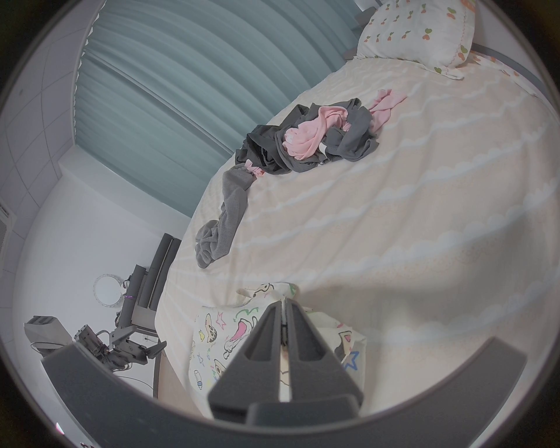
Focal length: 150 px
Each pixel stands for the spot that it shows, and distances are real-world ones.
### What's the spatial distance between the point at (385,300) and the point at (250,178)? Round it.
~0.49 metres.

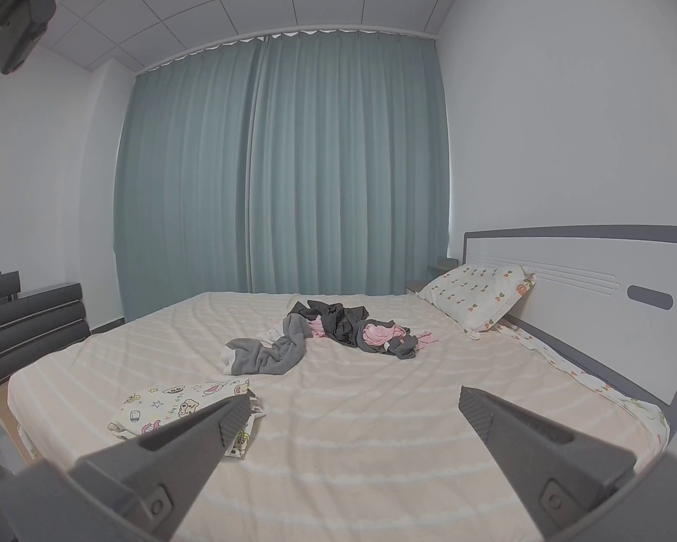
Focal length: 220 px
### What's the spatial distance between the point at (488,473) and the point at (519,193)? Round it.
~1.16 metres.

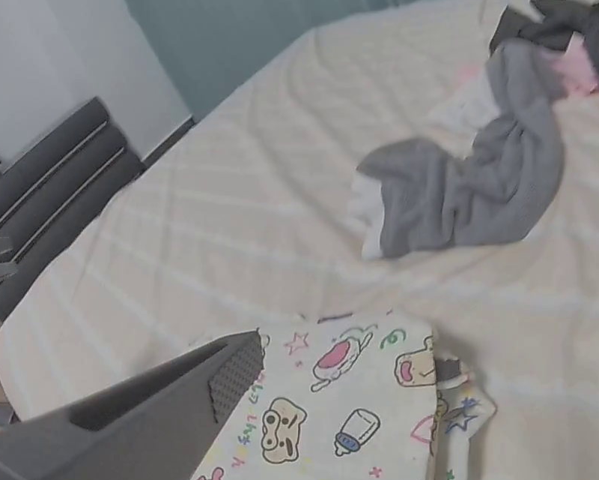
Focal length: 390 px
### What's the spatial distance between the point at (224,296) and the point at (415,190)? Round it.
~0.28 metres.

